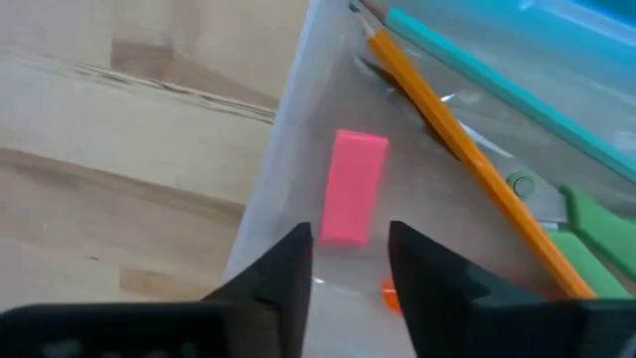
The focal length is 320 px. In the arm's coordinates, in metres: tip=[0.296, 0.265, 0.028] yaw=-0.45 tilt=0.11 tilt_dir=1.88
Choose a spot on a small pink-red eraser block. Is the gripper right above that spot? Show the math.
Small pink-red eraser block: pixel (359, 157)
Where the gripper would land: (354, 213)
Error right in the image ≈ 0.002 m
Error up in the image ≈ 0.022 m
Image right, in the arm's axes = (cos(yaw), sin(yaw)) = (cos(-0.45), sin(-0.45)) = (0.900, -0.435)
Image up, in the arm's axes = (-sin(yaw), cos(yaw)) = (0.435, 0.900)
Move = error right × image right + error up × image up = 0.002 × (0.900, -0.435) + 0.022 × (0.435, 0.900) = (0.011, 0.019) m
Goal = tip + move = (0.296, 0.265) + (0.011, 0.019) = (0.307, 0.284) m
Distance to move = √(0.011² + 0.019²) = 0.022 m
Lined up (within 0.02 m)? 0.022 ≥ 0.02, so no
